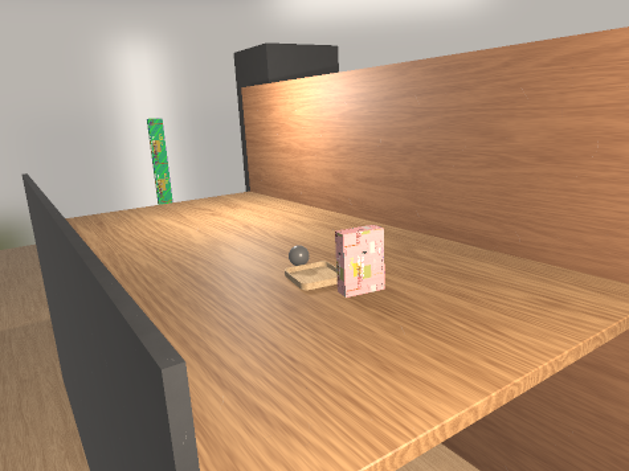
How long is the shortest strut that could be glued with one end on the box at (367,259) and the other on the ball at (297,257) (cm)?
~20 cm

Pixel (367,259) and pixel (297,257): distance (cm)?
~26 cm

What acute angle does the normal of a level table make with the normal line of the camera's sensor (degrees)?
~75 deg

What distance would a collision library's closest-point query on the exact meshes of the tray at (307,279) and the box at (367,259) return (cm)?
~5 cm

